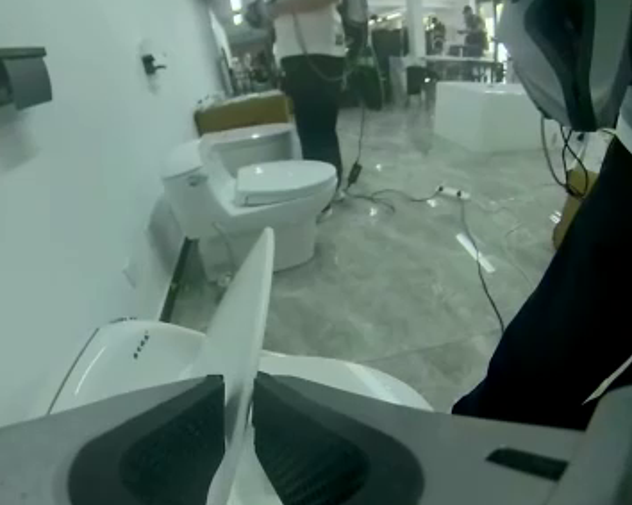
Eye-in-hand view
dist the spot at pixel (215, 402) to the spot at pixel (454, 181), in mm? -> 2263
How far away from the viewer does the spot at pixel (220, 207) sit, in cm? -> 97.0
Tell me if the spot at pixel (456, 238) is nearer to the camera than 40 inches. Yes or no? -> no
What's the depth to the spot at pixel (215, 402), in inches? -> 3.6
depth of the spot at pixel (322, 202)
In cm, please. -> 113.5
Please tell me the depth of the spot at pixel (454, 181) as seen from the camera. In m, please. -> 1.996
